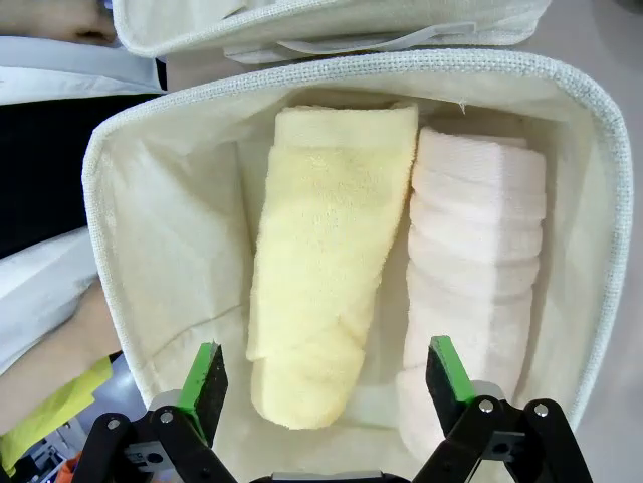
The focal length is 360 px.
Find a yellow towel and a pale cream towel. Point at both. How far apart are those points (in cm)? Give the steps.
Yellow towel: at (327, 262), depth ≈ 19.6 cm
Pale cream towel: at (472, 283), depth ≈ 17.8 cm
Offset across the image ≈ 7.7 cm
Depth offset = 19.6 - 17.8 = 1.8 cm
Straight-line distance = √(offset across the image² + depth offset²) = √(7.7² + 1.8²) = 7.9 cm
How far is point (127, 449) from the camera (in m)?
0.081
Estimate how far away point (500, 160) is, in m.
0.155
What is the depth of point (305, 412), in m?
0.230
